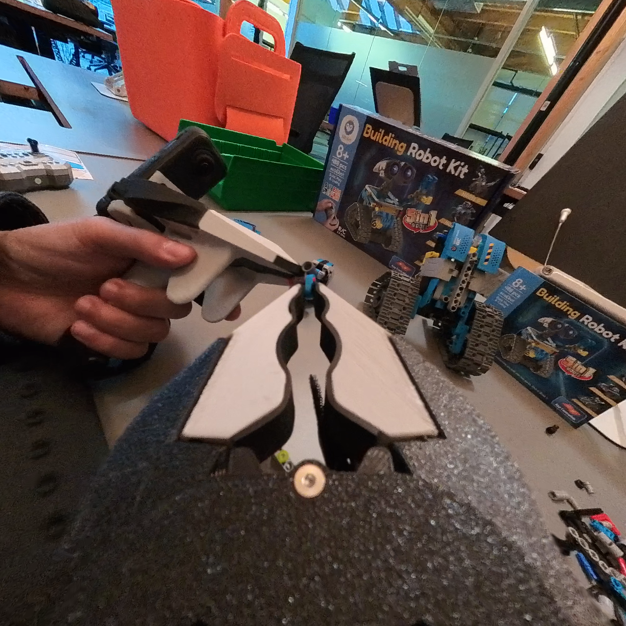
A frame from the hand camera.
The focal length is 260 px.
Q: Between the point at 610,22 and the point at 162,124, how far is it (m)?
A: The vector from the point at 162,124 to the point at 610,22 has a length of 1.571 metres.
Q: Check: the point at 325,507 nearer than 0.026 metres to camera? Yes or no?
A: no
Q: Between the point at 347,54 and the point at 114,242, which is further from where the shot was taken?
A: Comparing how far the point at 114,242 and the point at 347,54 are from the camera, the farther is the point at 347,54.
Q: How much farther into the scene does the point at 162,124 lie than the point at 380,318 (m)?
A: The extra depth of the point at 162,124 over the point at 380,318 is 0.368 metres.
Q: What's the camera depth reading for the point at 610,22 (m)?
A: The camera sees the point at 610,22 at a depth of 0.937 metres.
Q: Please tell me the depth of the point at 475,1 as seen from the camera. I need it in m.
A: From the lens, the point at 475,1 is about 3.006 metres away.
